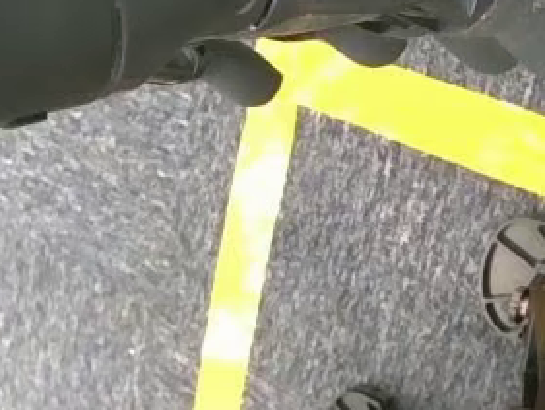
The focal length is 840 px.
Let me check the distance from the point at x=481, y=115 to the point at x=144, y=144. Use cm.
38.3 cm or so.
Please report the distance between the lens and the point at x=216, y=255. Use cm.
It's 84.8 cm away.
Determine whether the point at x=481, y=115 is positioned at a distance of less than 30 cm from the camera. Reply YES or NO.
NO
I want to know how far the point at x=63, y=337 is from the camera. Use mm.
Roughly 1028 mm.
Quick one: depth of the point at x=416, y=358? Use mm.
717 mm or so.
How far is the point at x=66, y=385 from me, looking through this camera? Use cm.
Estimated at 103.9 cm.
